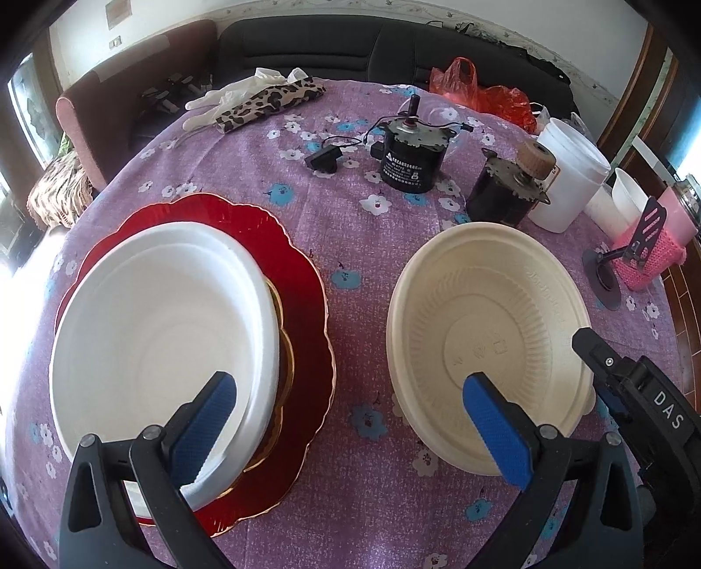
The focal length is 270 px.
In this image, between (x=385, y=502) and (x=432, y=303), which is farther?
(x=432, y=303)

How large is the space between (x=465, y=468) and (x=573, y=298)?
13.2cm

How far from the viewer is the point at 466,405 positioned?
0.10 m

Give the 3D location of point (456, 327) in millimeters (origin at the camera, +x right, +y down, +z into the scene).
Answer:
(73, 22, 173)

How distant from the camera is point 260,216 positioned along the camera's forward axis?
5.72 inches

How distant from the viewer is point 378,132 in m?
0.28

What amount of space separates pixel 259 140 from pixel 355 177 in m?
0.14

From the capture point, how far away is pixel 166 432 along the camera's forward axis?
6.1 cm

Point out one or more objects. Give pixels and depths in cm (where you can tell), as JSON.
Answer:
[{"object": "white bowl", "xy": [161, 345], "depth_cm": 14.3}, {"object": "red scalloped plate", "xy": [302, 288], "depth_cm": 13.1}, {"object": "gold-edged plate", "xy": [282, 372]}, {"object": "purple flowered tablecloth", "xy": [359, 516], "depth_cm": 11.9}]

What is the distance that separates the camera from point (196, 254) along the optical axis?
13.1cm

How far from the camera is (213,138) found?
27.2 cm

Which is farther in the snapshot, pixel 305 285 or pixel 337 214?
pixel 337 214

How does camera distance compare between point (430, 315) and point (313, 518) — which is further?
point (430, 315)

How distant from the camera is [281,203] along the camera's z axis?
8.69 inches

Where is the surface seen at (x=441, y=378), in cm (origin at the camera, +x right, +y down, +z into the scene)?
(5.8, 5.3, 15.8)

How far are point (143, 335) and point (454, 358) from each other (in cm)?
20.7

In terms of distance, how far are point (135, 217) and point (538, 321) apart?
0.993 ft

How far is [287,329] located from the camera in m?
0.13
